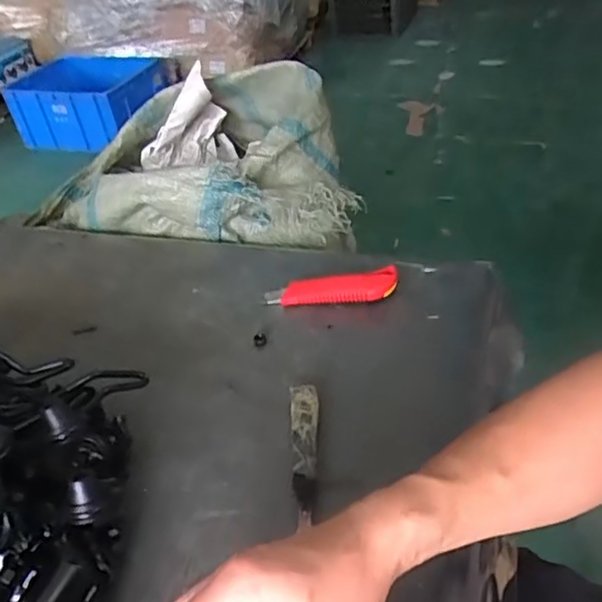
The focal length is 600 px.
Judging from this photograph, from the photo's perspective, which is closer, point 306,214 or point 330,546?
point 330,546

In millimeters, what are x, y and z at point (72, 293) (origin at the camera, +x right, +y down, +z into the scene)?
(-279, -9, 754)

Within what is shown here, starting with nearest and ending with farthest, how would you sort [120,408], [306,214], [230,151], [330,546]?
1. [330,546]
2. [120,408]
3. [306,214]
4. [230,151]

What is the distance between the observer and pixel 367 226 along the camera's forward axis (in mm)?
2034

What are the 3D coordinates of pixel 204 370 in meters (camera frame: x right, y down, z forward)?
(-0.098, 0.070, 0.624)

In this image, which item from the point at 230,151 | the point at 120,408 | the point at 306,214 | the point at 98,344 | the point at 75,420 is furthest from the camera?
the point at 230,151

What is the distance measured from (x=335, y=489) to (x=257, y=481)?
2.62 inches

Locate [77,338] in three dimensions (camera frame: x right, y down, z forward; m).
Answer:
(-0.255, 0.042, 0.705)

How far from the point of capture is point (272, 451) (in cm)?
53.8

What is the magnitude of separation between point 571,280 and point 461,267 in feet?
4.580

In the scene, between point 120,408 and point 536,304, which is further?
point 536,304

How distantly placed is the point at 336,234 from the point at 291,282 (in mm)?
185

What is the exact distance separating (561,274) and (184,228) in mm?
1494

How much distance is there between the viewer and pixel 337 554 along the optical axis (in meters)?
0.325

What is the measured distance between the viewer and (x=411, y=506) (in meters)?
0.338

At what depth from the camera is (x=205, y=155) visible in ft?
3.722

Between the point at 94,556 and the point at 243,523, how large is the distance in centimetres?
11.2

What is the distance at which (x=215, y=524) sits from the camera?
0.497 meters

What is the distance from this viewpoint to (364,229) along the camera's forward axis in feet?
6.706

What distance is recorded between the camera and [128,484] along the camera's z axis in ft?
1.741

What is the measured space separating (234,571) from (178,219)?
580mm

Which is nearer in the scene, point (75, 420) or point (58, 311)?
point (75, 420)

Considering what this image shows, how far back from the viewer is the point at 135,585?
47.2cm
